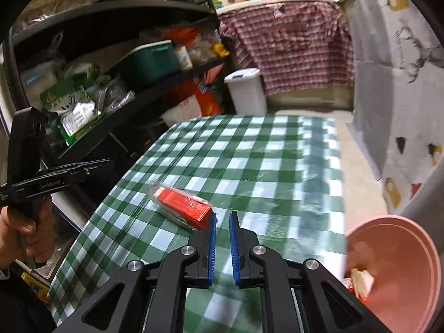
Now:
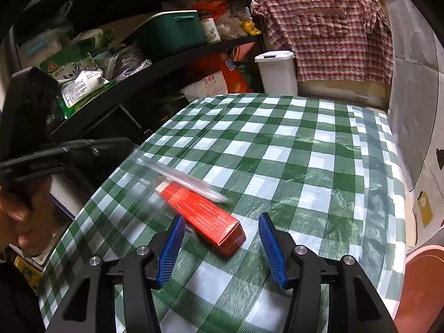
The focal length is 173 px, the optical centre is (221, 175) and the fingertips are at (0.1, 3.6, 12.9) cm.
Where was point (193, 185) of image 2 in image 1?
[180, 191]
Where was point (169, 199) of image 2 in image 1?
[164, 200]
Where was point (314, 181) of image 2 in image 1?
[264, 179]
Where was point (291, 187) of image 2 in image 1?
[247, 184]
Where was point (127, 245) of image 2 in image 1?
[135, 241]
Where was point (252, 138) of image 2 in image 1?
[219, 154]
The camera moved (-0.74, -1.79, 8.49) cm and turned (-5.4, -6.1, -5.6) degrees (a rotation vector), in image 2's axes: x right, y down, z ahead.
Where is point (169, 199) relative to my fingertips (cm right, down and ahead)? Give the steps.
Same point in image 1: (164, 200)
Lens distortion: small
With the camera's turn undone = (164, 200) rotated by (5.4, 6.1, 5.6) degrees = (183, 178)
Disparity in y = 178 - 199 = -21 px
Pixels from centre = 178 - 175 = 3 px
Depth = (focal length × move down - pixels from centre × move ahead) / disparity = (173 × (-1.79) - 3 × 8.49) / (-21) = (-309.67 - 25.47) / (-21) = -335.14 / (-21) = 16.0 cm
Right of the camera ≈ -5.0 cm
Down from the camera ≈ 2.3 cm
Offset = (right, down, depth) - fingertips = (-5.0, 2.3, 16.0) - (0.1, 3.6, 12.9) = (-5.1, -1.3, 3.1) cm
Between the fingers? no
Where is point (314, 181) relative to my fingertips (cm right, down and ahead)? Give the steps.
Same point in image 1: (264, 179)
Lens distortion: too large to triangulate
Depth by eye ≈ 16.9 cm
Right of the camera ≈ 10.2 cm
Down from the camera ≈ 0.6 cm
Offset = (right, down, depth) - fingertips = (10.2, 0.6, 16.9) - (0.1, 3.6, 12.9) = (10.1, -3.0, 4.0) cm
Between the fingers? no
